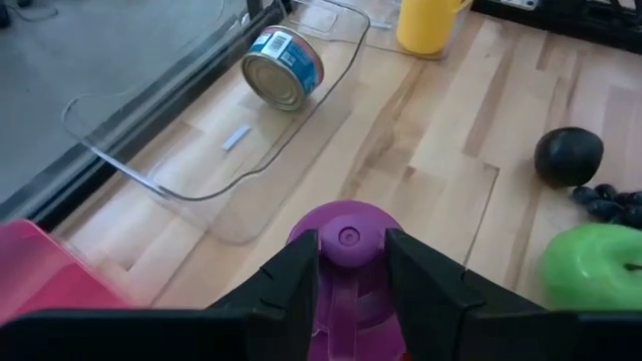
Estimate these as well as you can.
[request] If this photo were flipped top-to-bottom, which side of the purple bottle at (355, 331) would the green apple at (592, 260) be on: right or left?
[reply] right
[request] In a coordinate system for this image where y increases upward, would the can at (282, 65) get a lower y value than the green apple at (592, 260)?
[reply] no
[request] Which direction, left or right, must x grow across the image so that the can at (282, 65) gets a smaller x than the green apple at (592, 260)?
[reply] right
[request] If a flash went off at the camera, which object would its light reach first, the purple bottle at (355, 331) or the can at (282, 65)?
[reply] the purple bottle
